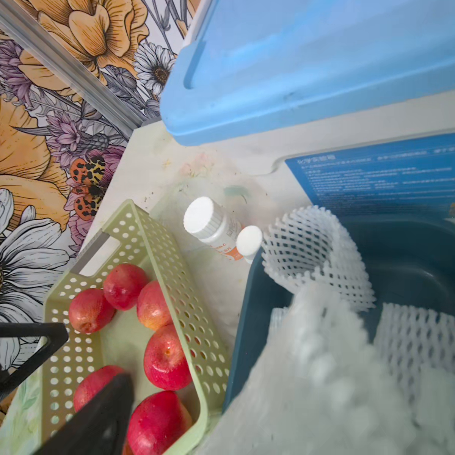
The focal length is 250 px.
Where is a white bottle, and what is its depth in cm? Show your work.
Pixel: (209, 223)
Edges: (207, 243), (228, 213)
Apparent span = √((228 - 207)² + (243 - 213)²) = 37 px
Actual span ≈ 3.8 cm
Distance = focal length × actual span / apparent span = 250 × 3.8 / 37 = 25.7 cm
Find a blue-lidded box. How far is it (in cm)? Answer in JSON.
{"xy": [280, 63], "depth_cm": 12.2}
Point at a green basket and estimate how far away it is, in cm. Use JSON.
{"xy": [141, 228], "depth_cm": 31.7}
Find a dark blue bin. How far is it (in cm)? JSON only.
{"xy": [432, 267], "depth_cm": 19.8}
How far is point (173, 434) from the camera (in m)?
0.239
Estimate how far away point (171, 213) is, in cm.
43.5
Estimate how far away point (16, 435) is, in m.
0.433
